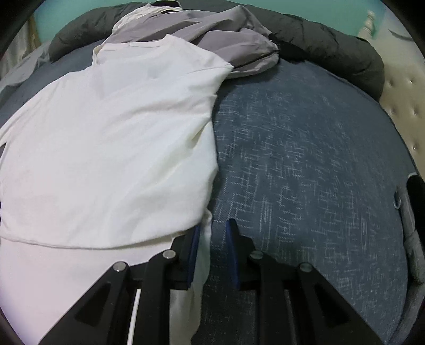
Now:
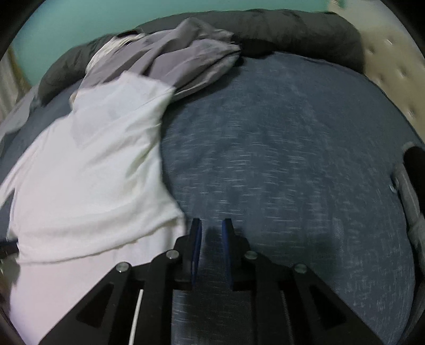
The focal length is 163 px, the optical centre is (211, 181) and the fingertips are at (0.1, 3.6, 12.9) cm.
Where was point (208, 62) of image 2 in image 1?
[260, 52]
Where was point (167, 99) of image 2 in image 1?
[226, 73]
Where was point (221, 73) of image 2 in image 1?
[268, 66]
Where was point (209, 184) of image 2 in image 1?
[272, 168]
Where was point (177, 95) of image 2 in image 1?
[232, 73]
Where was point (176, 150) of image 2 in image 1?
[235, 126]
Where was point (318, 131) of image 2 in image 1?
[347, 143]
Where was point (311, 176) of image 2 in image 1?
[346, 178]
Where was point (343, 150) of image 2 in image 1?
[364, 164]
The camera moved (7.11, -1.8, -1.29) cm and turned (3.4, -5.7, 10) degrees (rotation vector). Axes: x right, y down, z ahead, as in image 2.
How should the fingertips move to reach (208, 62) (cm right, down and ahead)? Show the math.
Same point in image 1: (260, 52)
Lens distortion: too large to triangulate
Estimated depth ≈ 23.0 cm
Right of the camera ≈ -0.6 cm
Down from the camera ≈ -20.8 cm
From the fingertips = (right, down, depth) − fingertips = (-0.6, -20.8, 23.0) − (0.1, 3.6, 12.9) = (-0.7, -24.4, 10.1) cm
Would closing now pinch that exact spot? no
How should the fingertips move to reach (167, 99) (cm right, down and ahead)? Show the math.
Same point in image 1: (226, 73)
Lens distortion: too large to triangulate
Estimated depth ≈ 20.6 cm
Right of the camera ≈ -6.3 cm
Down from the camera ≈ -11.7 cm
From the fingertips = (right, down, depth) − fingertips = (-6.3, -11.7, 20.6) − (0.1, 3.6, 12.9) = (-6.4, -15.3, 7.7) cm
Would closing now pinch that exact spot? no
